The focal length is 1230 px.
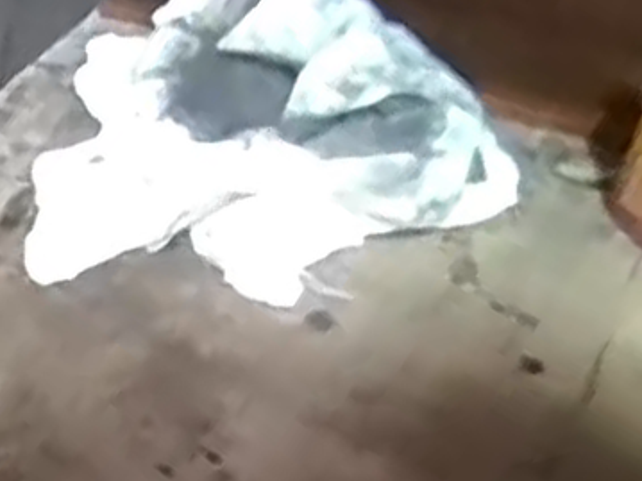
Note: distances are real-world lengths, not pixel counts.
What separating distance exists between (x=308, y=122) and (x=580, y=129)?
0.202 m

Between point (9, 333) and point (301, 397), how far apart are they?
0.159 meters

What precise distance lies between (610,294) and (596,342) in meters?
0.042

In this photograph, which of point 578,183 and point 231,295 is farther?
point 578,183

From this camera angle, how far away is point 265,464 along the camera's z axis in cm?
59.0

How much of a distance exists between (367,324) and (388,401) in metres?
0.050

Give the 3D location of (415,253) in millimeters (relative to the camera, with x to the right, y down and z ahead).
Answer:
(53, 7, 703)

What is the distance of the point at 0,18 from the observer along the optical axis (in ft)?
7.834

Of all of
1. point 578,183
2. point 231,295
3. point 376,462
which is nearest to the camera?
point 376,462

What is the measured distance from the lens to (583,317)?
675mm

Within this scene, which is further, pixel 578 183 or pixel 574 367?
pixel 578 183

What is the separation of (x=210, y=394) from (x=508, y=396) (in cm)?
14.8

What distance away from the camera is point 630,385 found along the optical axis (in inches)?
25.29

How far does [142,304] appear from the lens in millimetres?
668

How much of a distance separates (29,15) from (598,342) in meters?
1.978

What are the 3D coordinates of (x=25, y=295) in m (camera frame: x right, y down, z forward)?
(-0.161, 0.030, 0.668)

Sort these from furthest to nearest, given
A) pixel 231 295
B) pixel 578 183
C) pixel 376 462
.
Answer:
pixel 578 183
pixel 231 295
pixel 376 462

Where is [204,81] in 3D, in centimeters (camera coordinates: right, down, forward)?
(-7.0, -9.6, 73.3)

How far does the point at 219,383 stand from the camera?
62.2 centimetres

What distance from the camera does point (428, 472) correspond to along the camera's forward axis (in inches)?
23.27

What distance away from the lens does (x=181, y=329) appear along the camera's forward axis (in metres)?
0.653

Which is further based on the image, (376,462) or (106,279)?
(106,279)

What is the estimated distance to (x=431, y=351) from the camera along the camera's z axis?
64.5 cm
